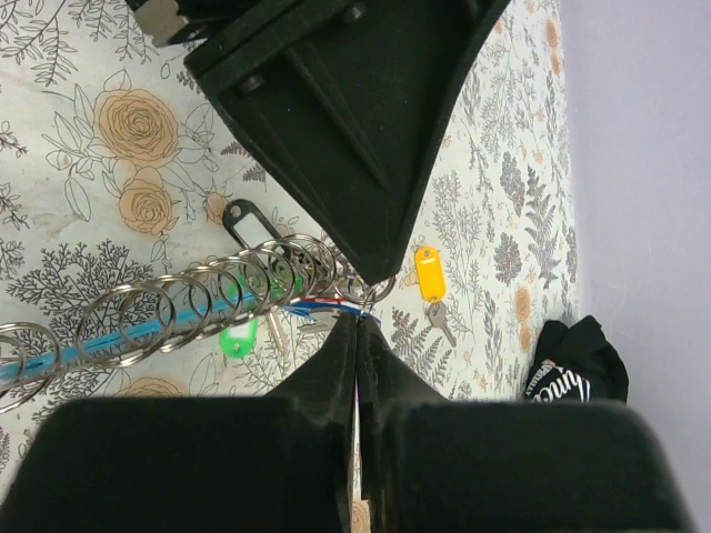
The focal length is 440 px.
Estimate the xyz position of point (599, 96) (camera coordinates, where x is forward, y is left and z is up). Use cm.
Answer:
(61.6, -34.3, 25.1)

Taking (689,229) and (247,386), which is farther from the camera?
(689,229)

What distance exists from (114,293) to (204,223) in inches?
2.37

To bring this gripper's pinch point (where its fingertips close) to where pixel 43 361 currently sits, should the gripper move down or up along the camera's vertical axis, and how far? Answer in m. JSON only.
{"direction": "down", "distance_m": 0.020}

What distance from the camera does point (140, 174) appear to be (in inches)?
8.59

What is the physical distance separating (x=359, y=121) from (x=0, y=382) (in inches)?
7.10

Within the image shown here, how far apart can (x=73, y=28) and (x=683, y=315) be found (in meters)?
0.68

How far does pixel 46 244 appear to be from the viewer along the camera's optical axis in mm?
189

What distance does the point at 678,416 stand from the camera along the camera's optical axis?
1.864 feet

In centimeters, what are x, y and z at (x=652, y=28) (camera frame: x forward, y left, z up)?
(56.5, -38.5, 32.0)

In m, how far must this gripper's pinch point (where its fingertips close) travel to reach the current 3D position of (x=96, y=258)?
0.14

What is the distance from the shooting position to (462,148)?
425 millimetres

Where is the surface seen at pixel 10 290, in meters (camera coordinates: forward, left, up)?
(0.180, 0.146, -0.008)

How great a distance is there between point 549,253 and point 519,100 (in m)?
0.19

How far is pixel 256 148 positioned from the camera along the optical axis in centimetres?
11.2

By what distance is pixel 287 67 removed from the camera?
10.6 centimetres

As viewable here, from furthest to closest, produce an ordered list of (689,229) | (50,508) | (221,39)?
(689,229) > (221,39) > (50,508)

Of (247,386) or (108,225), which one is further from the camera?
(247,386)

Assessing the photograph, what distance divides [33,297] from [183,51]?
0.484 ft

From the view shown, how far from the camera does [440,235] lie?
39.3 centimetres

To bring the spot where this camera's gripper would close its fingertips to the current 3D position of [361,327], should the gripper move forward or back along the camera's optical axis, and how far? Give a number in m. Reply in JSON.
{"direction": "back", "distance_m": 0.020}

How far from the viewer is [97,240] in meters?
0.20

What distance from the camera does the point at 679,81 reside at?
0.55 m

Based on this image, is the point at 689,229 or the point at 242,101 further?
the point at 689,229

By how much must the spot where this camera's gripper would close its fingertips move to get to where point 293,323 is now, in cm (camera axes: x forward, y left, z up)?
(13.0, 4.1, -1.5)

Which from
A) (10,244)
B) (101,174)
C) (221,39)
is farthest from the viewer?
(101,174)

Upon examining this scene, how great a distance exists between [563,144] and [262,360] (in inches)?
21.22
